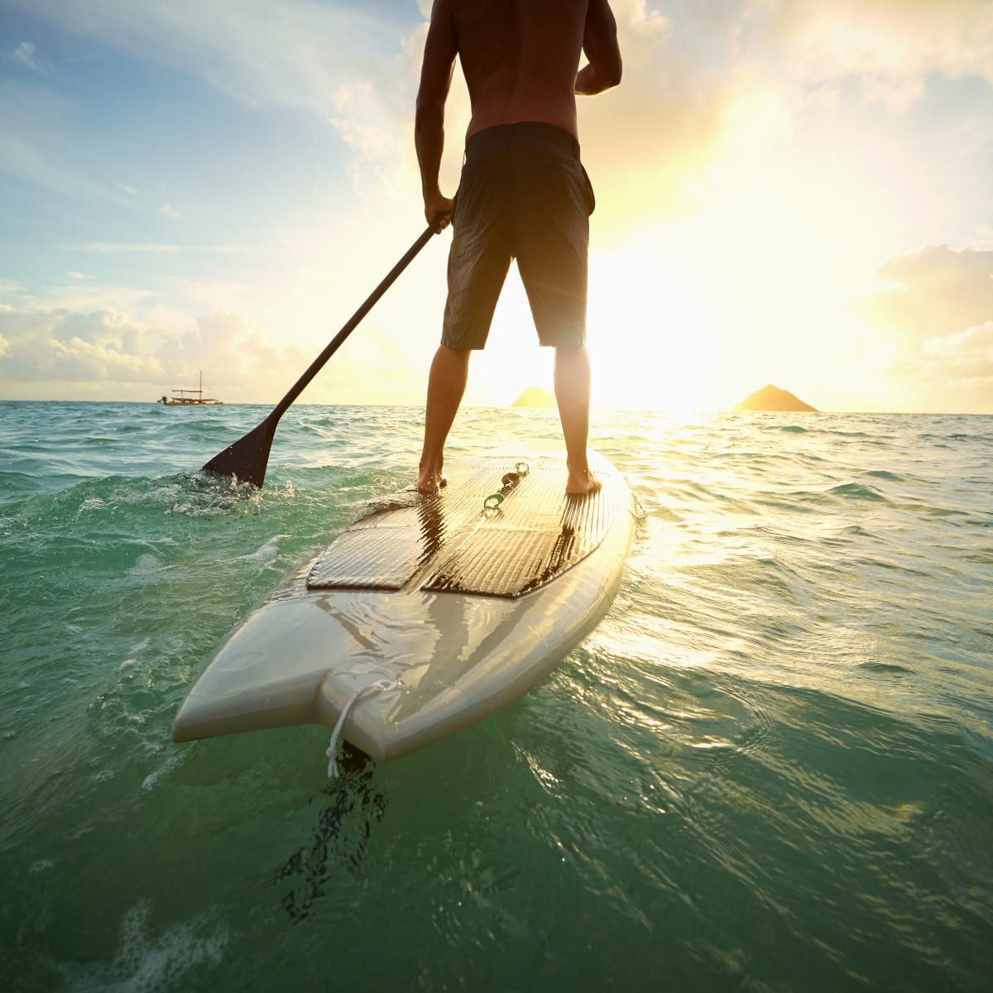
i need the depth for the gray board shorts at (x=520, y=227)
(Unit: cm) 182 cm.
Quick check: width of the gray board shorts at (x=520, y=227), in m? 0.36 m.
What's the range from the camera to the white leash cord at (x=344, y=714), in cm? 89 cm.
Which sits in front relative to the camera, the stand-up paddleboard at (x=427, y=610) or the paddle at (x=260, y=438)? The stand-up paddleboard.
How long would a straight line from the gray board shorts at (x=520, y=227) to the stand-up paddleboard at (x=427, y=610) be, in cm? 115 cm.
